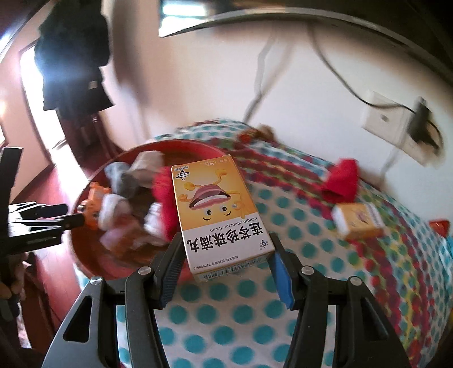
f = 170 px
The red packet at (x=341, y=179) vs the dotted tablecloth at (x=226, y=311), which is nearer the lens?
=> Closer: the dotted tablecloth
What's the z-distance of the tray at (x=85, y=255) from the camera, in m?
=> About 0.202m from the camera.
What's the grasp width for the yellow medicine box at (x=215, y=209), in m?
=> I'd estimate 0.048m.
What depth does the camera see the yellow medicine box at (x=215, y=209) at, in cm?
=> It's 10.7cm away.
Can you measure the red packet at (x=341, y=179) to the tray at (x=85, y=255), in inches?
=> 18.0in or so.
